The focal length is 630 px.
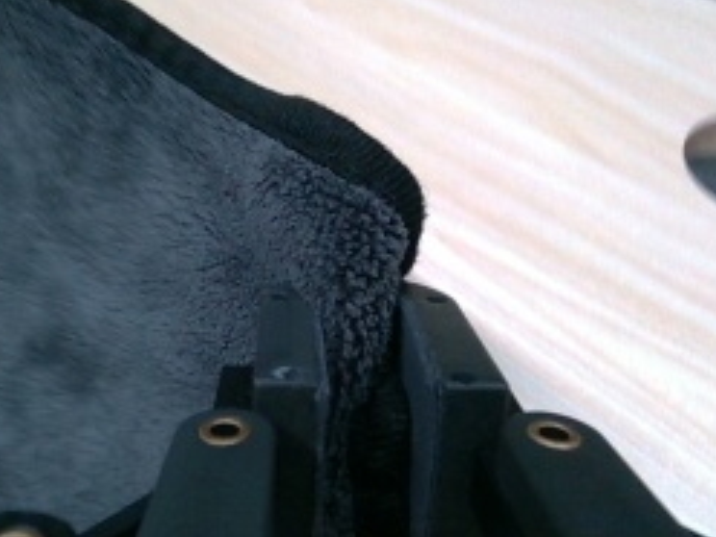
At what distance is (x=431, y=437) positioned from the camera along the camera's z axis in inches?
2.86

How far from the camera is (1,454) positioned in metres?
0.133

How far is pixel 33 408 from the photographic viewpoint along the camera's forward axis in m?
0.139

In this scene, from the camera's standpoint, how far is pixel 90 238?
14.8 cm

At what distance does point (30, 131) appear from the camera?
0.503 feet

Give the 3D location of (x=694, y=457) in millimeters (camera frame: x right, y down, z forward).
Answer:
(82, 47, 162)

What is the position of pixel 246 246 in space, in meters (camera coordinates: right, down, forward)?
(-0.020, -0.004, 0.112)

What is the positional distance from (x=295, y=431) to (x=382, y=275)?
3.0 centimetres

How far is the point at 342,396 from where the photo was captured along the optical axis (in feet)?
0.286

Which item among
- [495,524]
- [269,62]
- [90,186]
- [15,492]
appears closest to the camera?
[495,524]

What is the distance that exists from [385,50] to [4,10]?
0.494 ft

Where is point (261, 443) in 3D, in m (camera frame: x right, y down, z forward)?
(-0.010, 0.018, 0.064)

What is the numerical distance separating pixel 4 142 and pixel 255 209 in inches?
3.58

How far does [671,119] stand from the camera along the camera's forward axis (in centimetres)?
23.5

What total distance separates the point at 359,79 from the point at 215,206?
0.458ft

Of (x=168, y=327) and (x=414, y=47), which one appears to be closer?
(x=168, y=327)

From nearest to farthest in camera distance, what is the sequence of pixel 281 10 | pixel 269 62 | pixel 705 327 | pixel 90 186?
1. pixel 90 186
2. pixel 705 327
3. pixel 269 62
4. pixel 281 10

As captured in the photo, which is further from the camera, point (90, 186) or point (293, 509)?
point (90, 186)

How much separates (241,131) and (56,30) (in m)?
0.060

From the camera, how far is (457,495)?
0.074 metres

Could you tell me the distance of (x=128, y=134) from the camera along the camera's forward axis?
0.137 meters

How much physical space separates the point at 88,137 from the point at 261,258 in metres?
0.067

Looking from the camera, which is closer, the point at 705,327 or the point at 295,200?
the point at 295,200
